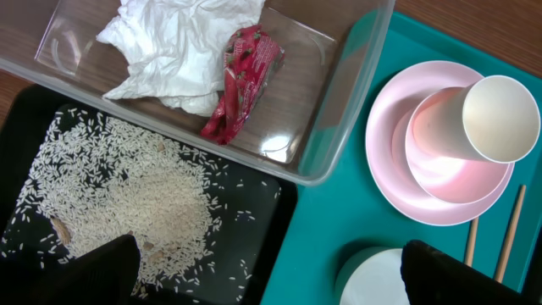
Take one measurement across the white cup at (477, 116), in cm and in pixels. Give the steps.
Physical size ~ 7.0 cm
Opposite edges: (473, 159), (481, 79)
Apparent size = sqrt((481 - 473)**2 + (159 - 79)**2) = 80 px
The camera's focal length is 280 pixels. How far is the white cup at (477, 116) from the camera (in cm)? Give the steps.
Distance from the camera = focal length * physical size / apparent size = 280 * 7.0 / 80 = 24.5 cm
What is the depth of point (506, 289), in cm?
6.2
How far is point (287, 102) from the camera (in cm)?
31.0
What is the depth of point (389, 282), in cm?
31.0
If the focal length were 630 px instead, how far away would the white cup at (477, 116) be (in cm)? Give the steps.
Distance from the camera = focal length * physical size / apparent size = 630 * 7.0 / 80 = 55.1 cm
